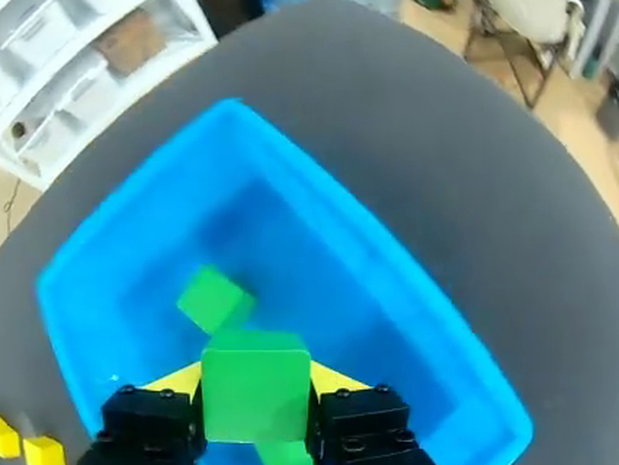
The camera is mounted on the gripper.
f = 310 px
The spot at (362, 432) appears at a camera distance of 7 centimetres.
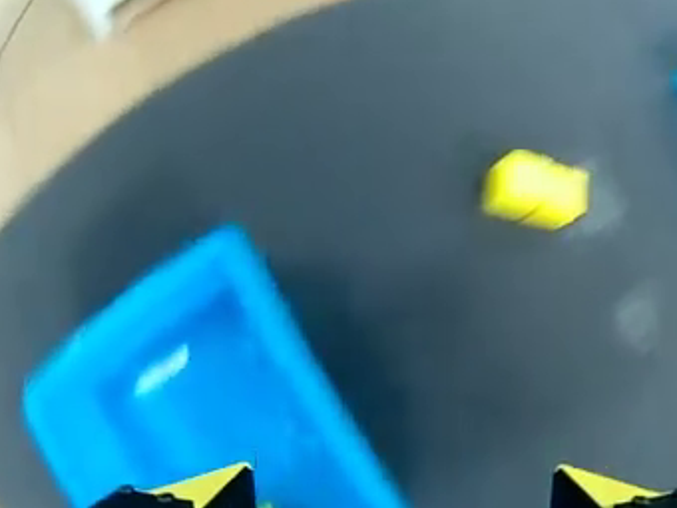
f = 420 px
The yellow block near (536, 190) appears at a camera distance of 26 centimetres.
